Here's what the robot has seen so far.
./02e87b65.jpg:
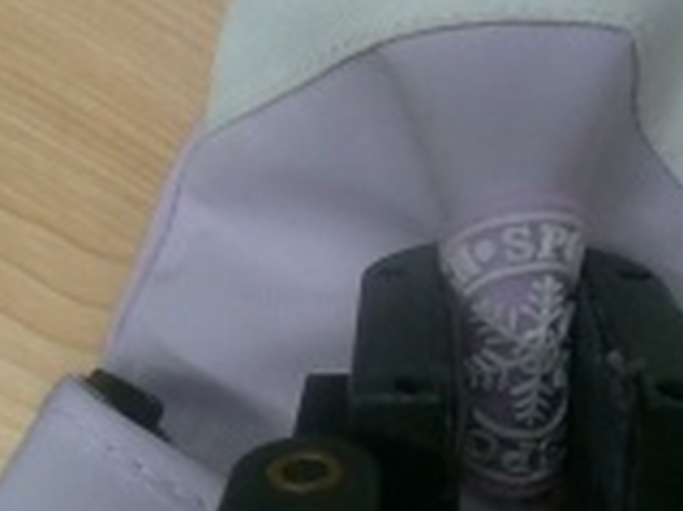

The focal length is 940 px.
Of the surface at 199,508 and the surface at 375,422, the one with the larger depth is the surface at 199,508.
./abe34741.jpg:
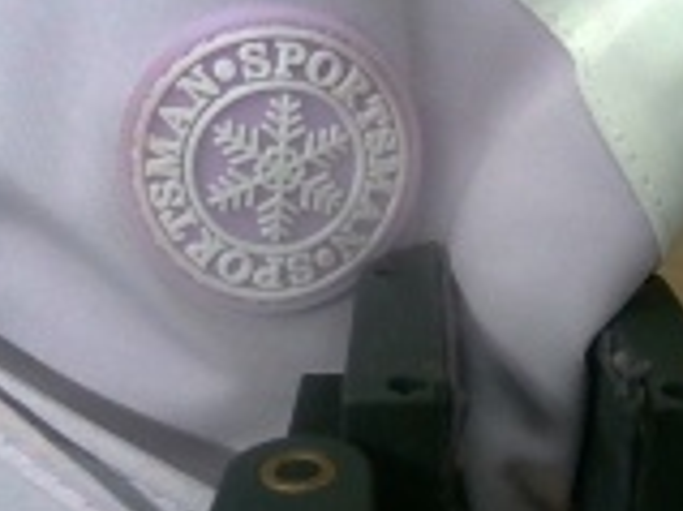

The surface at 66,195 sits 9.6 centimetres from the camera.
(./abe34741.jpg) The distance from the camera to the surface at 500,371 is 9.3 centimetres.
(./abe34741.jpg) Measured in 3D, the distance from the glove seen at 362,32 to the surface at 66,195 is 3.4 centimetres.
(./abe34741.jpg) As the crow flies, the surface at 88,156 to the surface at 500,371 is 4.6 centimetres.
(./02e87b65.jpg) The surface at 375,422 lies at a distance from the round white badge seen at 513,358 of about 2.3 centimetres.
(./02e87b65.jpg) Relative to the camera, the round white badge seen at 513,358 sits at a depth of 9.0 centimetres.
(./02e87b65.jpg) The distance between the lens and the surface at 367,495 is 6.5 centimetres.
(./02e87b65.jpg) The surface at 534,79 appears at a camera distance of 8.9 centimetres.
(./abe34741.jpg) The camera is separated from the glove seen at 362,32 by 9.0 centimetres.
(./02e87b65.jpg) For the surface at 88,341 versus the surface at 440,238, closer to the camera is the surface at 440,238.
